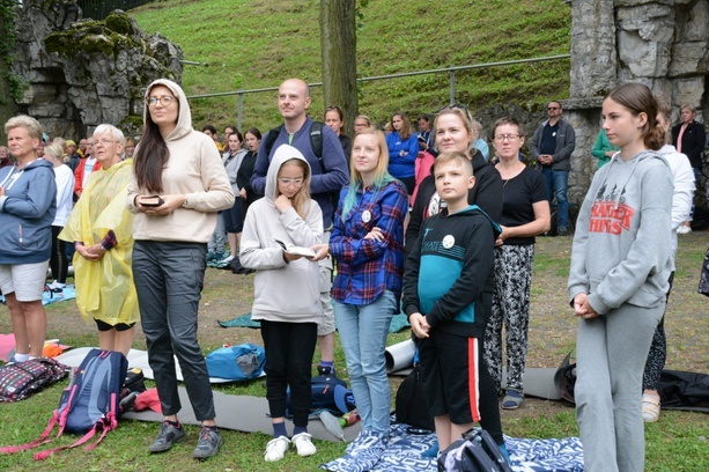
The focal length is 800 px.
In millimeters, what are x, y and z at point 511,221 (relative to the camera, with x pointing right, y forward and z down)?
(1076, 5409, -99)

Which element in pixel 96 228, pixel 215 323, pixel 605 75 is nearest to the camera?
pixel 96 228

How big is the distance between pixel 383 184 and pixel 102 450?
2.44 metres

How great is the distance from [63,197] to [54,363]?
136 inches

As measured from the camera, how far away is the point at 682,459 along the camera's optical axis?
4.31m

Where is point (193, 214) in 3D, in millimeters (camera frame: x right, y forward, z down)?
(-992, 4947, -132)

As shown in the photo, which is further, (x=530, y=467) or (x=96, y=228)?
(x=96, y=228)

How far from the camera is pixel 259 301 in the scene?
15.8 feet

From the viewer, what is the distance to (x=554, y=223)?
13003mm

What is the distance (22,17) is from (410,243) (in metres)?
16.2

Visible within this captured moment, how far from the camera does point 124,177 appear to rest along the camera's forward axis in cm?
613

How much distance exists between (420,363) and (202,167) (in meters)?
1.91

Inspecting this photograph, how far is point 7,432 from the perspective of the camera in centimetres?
550

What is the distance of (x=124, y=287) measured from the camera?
19.4 feet

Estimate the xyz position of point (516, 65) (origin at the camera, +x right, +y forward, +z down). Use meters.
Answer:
(3.51, 17.15, -3.69)

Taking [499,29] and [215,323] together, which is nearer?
[215,323]

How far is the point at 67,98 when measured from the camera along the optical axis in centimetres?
1789

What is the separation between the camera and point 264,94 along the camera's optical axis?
20103mm

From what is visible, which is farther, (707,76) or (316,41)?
(316,41)

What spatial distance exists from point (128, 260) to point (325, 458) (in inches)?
89.2

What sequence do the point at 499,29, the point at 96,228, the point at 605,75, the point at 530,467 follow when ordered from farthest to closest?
1. the point at 499,29
2. the point at 605,75
3. the point at 96,228
4. the point at 530,467

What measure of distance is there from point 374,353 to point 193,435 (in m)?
1.42

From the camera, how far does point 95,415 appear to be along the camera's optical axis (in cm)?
541
